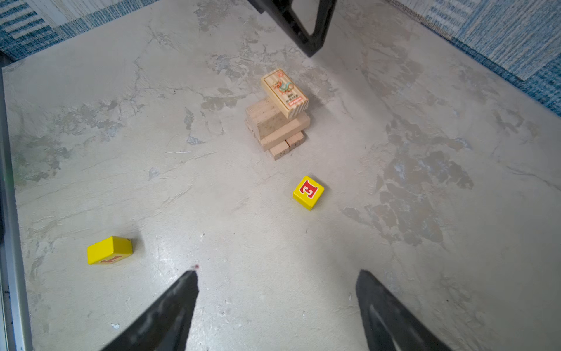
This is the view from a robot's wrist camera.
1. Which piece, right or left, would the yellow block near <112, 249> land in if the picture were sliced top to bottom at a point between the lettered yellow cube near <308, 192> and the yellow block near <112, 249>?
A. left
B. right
A
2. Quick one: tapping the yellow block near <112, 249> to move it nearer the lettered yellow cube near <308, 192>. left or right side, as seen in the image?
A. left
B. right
A
